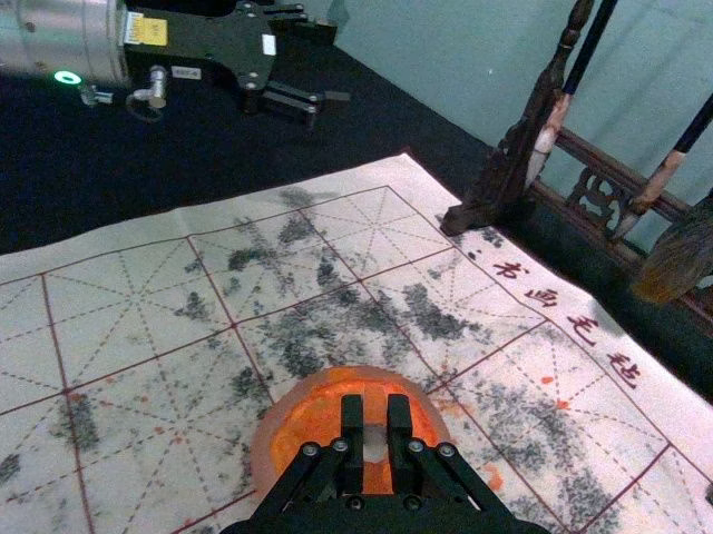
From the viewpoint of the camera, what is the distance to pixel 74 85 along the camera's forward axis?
11.32 inches

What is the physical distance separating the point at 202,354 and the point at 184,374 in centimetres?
1.7

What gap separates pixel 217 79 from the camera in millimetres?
298

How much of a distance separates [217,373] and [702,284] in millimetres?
298

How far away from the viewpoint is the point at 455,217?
37.3 centimetres

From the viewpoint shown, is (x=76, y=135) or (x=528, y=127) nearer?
(x=528, y=127)

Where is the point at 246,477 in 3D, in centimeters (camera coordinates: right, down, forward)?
(-5.5, 10.8, 22.2)

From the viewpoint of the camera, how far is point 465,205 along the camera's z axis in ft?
1.21

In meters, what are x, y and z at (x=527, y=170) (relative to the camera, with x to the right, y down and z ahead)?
(0.134, -0.075, 0.338)

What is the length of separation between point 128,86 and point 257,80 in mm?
90

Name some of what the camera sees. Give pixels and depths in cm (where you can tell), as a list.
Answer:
- dish (292, 421): 23.1 cm
- small block (375, 415)

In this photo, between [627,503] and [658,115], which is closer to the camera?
[627,503]

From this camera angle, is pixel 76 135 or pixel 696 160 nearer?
pixel 696 160

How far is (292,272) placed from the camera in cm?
33.2

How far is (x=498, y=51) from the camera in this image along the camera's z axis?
47.7 cm

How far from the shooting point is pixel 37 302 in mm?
284

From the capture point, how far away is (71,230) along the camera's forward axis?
33.6 centimetres

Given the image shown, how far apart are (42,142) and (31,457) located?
12.94 inches
